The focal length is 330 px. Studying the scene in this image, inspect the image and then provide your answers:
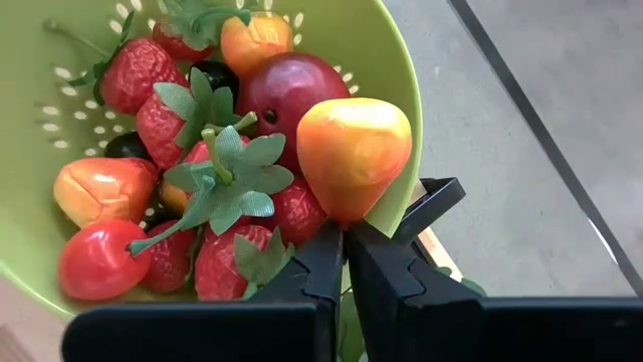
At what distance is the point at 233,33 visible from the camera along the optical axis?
0.14m

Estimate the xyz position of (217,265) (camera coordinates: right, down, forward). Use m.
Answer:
(-0.031, 0.027, 0.101)

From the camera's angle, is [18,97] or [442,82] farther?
[442,82]

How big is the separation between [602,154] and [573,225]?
38.9 cm

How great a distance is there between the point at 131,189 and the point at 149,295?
0.123 ft

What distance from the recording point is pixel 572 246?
1.43 meters

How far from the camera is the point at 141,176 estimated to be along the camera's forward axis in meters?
0.12

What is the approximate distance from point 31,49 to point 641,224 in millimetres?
2175

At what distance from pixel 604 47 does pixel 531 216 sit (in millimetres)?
947

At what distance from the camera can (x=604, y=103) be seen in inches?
60.94

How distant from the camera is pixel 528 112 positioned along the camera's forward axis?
143.4 centimetres

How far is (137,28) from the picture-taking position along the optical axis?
13.7 cm

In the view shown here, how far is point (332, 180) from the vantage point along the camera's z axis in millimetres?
91

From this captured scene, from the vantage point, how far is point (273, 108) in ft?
0.38

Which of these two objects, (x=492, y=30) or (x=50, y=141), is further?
(x=492, y=30)

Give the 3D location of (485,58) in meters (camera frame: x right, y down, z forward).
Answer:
(0.722, -0.519, 1.406)

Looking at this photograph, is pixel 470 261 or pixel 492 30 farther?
pixel 492 30
